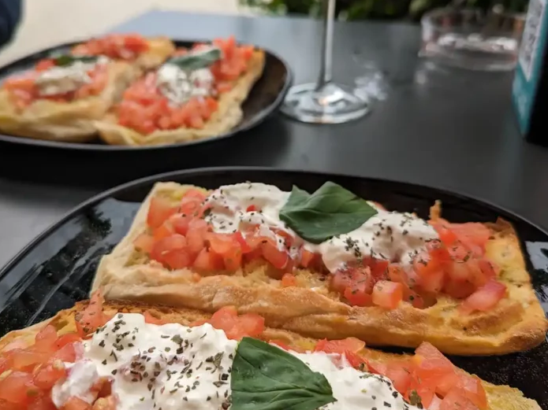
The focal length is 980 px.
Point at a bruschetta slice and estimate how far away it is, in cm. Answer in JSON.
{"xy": [329, 266], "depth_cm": 45.7}
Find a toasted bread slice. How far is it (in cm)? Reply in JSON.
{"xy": [73, 110], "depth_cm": 58.5}
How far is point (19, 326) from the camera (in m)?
0.430
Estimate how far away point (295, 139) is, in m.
0.588
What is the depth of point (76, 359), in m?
0.403
